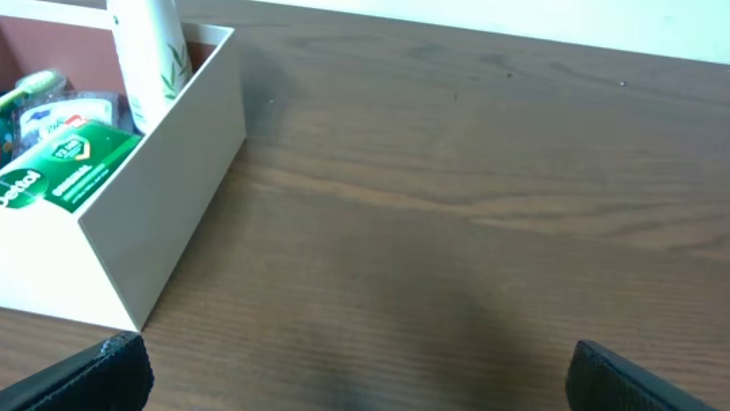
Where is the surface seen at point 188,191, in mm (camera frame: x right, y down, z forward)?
(-111, -9, 273)

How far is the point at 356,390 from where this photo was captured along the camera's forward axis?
0.741 feet

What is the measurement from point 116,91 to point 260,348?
0.25 m

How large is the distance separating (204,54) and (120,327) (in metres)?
0.20

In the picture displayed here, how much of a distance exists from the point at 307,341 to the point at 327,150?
0.564 ft

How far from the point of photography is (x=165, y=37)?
26.7 centimetres

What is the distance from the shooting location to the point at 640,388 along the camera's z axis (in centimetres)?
7.3

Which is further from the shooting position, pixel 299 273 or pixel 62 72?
pixel 62 72

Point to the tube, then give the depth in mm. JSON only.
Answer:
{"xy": [143, 41], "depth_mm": 263}

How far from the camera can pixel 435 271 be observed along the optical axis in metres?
0.29

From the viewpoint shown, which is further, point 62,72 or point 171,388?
point 62,72

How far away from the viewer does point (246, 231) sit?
0.965 ft

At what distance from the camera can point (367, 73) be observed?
0.46 metres

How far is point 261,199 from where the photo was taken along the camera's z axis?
31.8cm

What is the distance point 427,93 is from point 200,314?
0.31 m

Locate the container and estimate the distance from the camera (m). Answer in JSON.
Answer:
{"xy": [172, 230], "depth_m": 0.258}

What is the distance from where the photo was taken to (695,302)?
289 mm

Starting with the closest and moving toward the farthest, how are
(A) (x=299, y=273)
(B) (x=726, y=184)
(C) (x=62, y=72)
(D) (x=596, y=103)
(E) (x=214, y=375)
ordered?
(E) (x=214, y=375) < (A) (x=299, y=273) < (C) (x=62, y=72) < (B) (x=726, y=184) < (D) (x=596, y=103)

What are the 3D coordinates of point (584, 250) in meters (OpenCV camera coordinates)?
(0.155, 0.032, 0.312)
